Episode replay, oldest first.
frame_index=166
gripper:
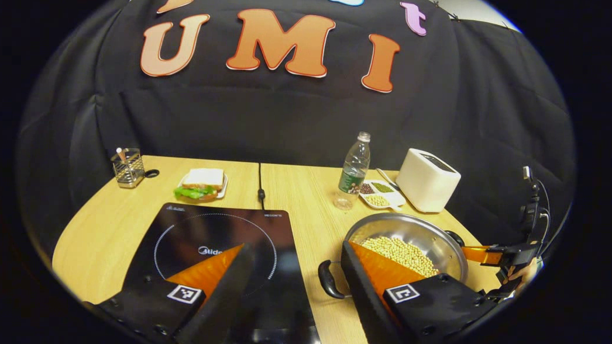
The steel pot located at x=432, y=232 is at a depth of 34.2 cm.
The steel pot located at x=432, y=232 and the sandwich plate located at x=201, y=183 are 58.3 cm apart.
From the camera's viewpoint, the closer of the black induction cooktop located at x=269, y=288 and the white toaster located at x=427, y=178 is the black induction cooktop.
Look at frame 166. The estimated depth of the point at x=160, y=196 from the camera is 38.7 cm.
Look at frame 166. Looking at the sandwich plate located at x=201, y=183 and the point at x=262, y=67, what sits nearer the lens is the sandwich plate located at x=201, y=183.
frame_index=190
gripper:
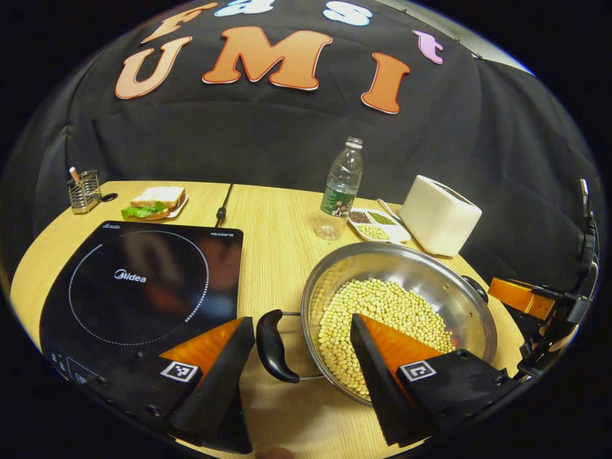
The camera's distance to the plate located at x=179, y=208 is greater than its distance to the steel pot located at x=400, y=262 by 8.8 cm.
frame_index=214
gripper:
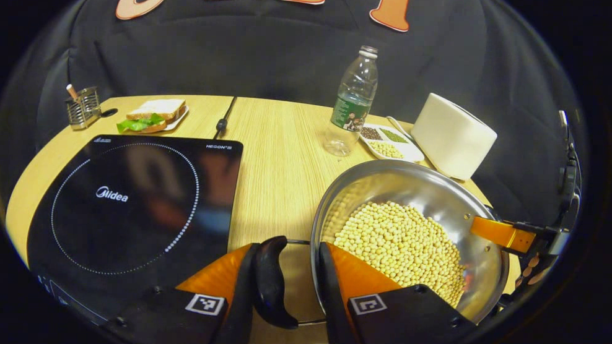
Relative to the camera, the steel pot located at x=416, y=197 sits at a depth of 26.4 cm.
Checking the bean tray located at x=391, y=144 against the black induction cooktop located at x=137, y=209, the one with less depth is the black induction cooktop.
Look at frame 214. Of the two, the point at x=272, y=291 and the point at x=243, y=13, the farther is the point at x=243, y=13.
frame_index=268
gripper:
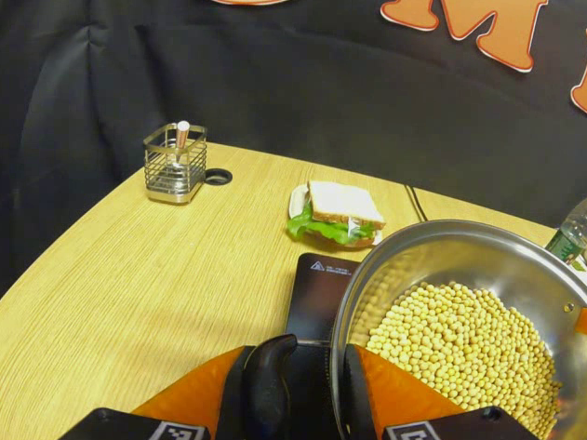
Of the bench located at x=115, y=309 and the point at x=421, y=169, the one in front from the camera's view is the bench located at x=115, y=309.
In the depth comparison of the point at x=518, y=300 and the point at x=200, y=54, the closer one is the point at x=518, y=300.
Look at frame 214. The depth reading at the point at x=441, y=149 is 37.2 cm.
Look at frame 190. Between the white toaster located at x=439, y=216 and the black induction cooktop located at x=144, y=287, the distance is 54.2 cm.
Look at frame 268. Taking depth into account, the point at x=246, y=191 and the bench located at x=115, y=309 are 30.3 cm apart.
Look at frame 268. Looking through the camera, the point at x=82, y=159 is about 55.2 cm away.
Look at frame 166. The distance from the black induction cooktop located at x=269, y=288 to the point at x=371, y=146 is 71.1 cm.
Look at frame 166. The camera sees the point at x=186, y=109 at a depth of 57.7 cm.
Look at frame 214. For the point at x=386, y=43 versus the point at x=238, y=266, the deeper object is the point at x=386, y=43.
